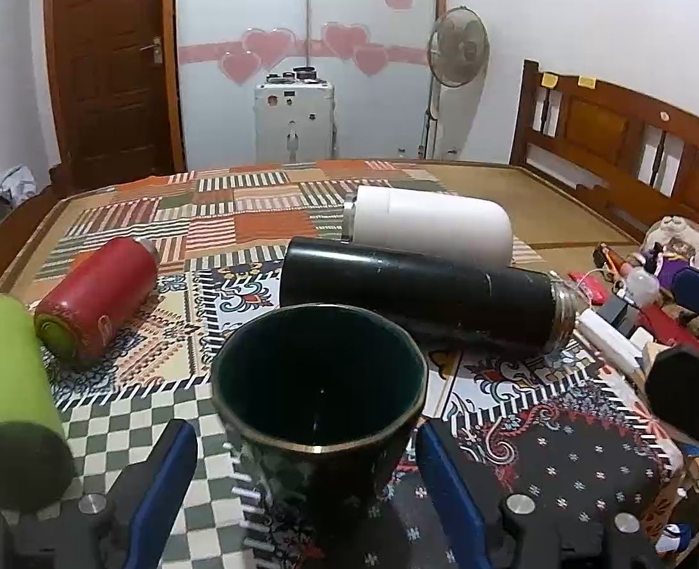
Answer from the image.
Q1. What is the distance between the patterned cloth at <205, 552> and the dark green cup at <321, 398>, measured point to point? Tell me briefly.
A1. 9.2 cm or so.

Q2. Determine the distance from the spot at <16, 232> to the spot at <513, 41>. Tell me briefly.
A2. I get 209.3 cm.

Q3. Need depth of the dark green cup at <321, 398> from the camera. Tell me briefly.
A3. About 17.1 cm.

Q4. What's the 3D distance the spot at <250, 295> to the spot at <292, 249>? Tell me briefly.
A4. Close to 8.8 cm.

